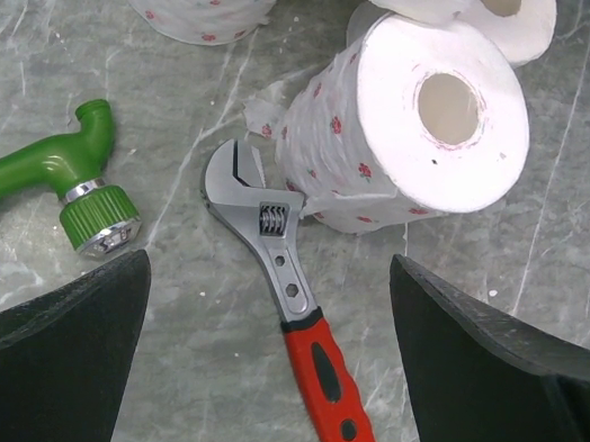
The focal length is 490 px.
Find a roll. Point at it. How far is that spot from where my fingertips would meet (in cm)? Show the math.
Where the fingertips would meet: at (268, 264), depth ≈ 14.9 cm
Roll: at (403, 134), depth ≈ 23.9 cm
Ahead = object depth - fingertip depth = 23.9 - 14.9 = 9.0 cm
Right of the fingertips ≈ 6.3 cm
Down from the fingertips ≈ -5.4 cm
Total distance = √(ahead² + right² + down²) = √(9.0² + 6.3² + (-5.4)²) = 12.2 cm
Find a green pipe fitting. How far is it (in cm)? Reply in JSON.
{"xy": [59, 162], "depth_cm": 26.1}
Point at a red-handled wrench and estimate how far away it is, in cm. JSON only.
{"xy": [258, 210], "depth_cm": 31.2}
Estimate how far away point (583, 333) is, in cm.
42.1
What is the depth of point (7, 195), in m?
0.255
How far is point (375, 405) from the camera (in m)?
0.339
